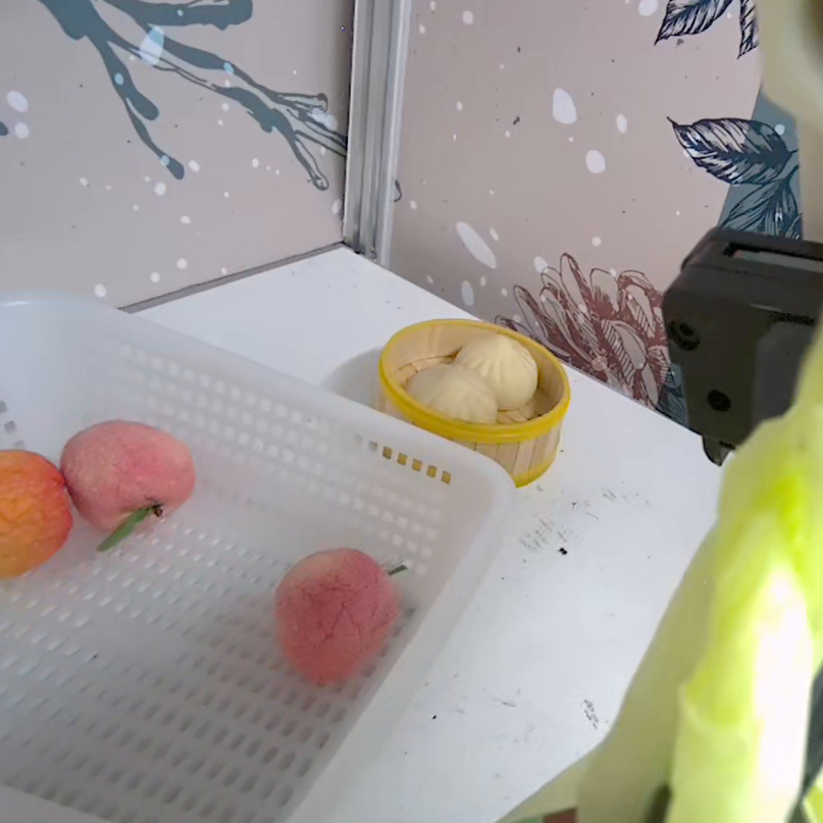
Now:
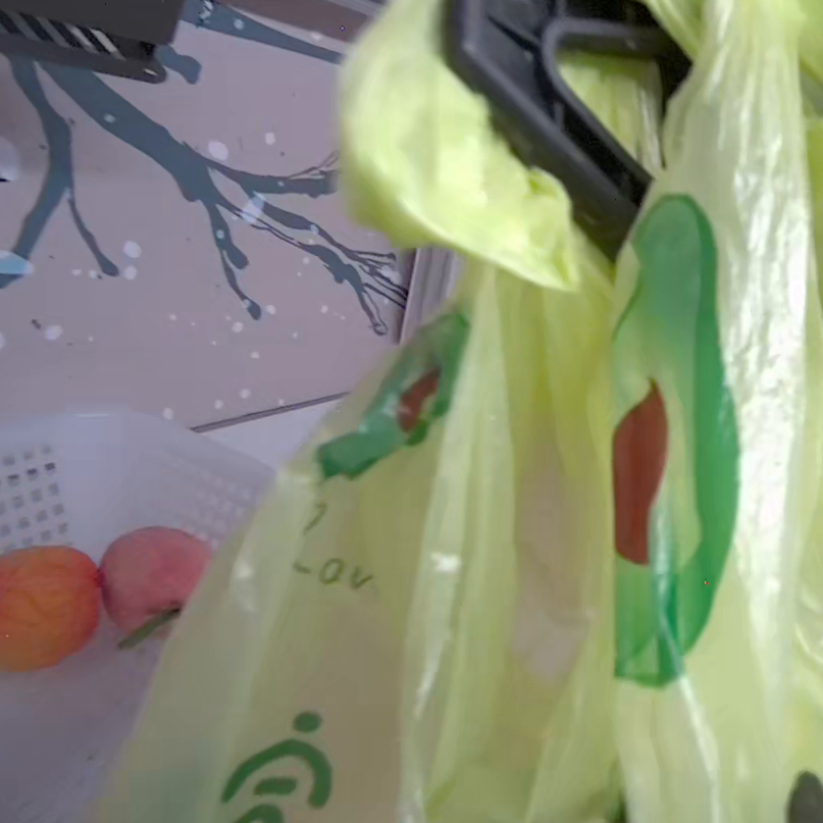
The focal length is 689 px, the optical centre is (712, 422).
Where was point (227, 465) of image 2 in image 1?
[179, 350]
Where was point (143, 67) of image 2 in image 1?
out of view
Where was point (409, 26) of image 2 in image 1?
moved
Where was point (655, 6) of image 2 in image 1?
moved
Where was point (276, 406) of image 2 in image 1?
[219, 275]
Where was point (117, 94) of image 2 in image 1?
out of view
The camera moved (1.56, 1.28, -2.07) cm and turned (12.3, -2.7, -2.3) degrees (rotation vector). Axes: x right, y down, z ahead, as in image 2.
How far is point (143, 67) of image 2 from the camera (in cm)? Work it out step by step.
Same point in image 1: out of view, so can't triangulate
Estimated depth ≈ 42.5 cm
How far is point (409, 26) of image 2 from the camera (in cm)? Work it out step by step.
Same point in image 1: it moved, so can't triangulate
Estimated depth ≈ 7.5 cm
